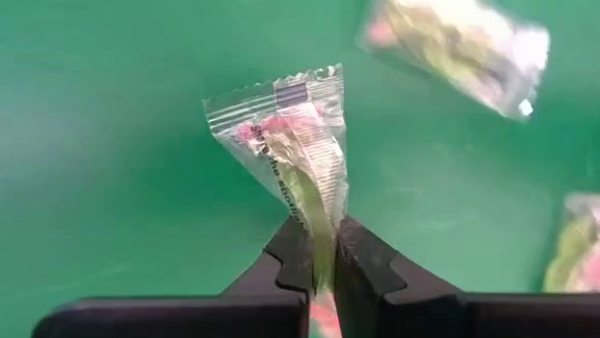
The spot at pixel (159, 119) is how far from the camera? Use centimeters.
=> Roughly 12.5 cm from the viewpoint.
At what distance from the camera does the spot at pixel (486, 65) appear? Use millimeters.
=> About 131 mm.
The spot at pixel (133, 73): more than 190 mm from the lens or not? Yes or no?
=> No
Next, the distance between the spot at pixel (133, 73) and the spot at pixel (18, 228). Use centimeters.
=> It comes to 7.4 cm.
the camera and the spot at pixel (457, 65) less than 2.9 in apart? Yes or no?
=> No
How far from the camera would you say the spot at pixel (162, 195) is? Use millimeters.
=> Approximately 131 mm.
